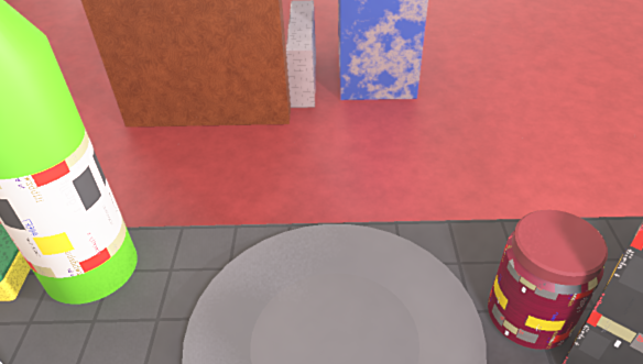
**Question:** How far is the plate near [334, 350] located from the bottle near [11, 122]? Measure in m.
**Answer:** Straight line: 0.299 m.

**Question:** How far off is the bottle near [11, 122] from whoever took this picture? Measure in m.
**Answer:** It's about 0.365 m away.

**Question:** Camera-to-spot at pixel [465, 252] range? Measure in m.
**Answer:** I'd say 0.523 m.

